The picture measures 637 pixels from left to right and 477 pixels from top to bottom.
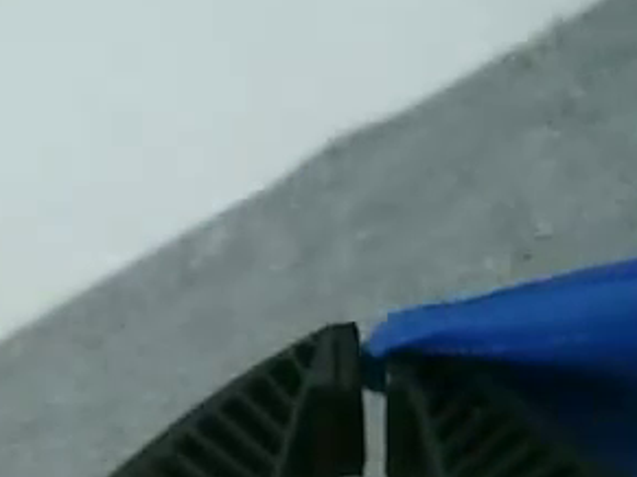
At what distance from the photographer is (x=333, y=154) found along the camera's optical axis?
0.440m

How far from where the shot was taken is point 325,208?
0.427 meters

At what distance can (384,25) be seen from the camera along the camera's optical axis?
0.435m

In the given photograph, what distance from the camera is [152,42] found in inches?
16.69

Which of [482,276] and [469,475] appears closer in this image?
[469,475]

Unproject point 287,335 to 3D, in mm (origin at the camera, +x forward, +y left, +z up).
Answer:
(406, 12, -39)

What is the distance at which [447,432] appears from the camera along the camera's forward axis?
4.38 inches

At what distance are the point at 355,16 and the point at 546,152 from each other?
0.111m

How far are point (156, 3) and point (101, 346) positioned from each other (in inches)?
6.19

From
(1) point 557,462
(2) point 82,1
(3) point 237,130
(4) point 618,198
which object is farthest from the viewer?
(3) point 237,130

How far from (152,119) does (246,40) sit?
5.9cm

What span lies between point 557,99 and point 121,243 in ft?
0.731

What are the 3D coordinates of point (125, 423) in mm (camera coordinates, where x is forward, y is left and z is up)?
(433, 80, -78)

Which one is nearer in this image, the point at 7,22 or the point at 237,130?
the point at 7,22

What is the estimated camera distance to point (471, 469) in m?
0.102

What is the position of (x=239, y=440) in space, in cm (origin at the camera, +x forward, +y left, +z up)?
(10.8, 0.8, -2.2)

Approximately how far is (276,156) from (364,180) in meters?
0.062

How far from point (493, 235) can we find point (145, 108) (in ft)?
0.564

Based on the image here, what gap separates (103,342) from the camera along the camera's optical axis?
0.463 meters

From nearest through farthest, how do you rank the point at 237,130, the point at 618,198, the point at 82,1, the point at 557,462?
the point at 557,462, the point at 618,198, the point at 82,1, the point at 237,130

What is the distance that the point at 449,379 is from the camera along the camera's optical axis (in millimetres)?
120

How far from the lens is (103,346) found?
0.461 meters

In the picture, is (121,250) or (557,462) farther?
(121,250)
